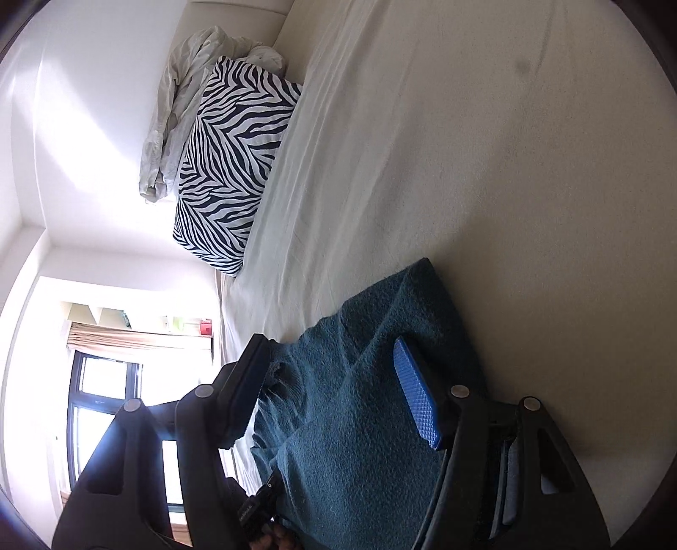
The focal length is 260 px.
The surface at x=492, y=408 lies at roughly 6.4 centimetres from the camera.
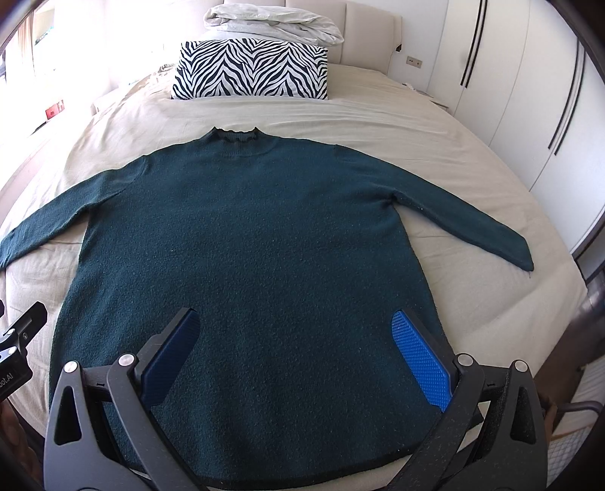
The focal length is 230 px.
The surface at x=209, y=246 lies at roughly 26.3 centimetres from the camera.
